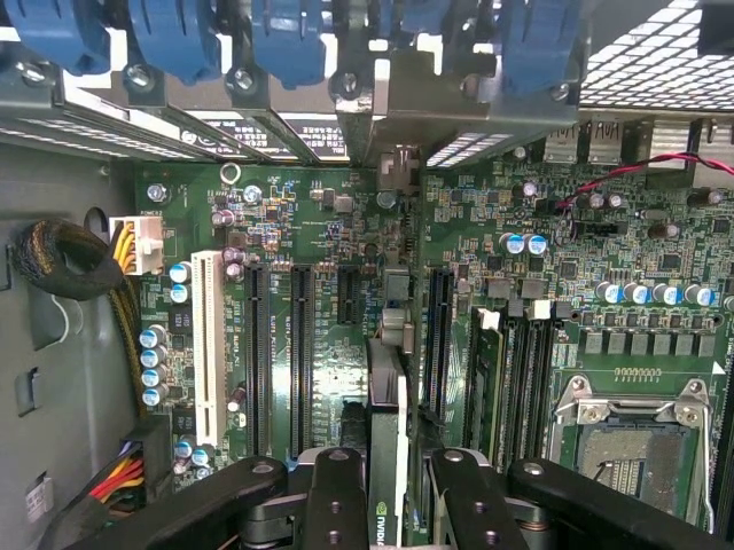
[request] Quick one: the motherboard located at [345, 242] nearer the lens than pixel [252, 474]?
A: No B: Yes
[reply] A
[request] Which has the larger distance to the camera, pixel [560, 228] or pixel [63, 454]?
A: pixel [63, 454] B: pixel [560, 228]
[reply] B
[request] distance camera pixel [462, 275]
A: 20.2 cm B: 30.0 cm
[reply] A
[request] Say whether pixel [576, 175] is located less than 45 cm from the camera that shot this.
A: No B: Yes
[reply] B
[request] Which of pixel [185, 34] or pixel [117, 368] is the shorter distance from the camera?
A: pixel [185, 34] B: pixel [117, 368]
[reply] A
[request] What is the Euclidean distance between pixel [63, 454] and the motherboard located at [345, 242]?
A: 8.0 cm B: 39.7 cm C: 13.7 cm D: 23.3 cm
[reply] C
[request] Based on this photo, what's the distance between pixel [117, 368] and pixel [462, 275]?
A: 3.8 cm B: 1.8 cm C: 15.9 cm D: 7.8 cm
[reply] C
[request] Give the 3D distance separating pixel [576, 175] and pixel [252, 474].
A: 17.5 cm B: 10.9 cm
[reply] A
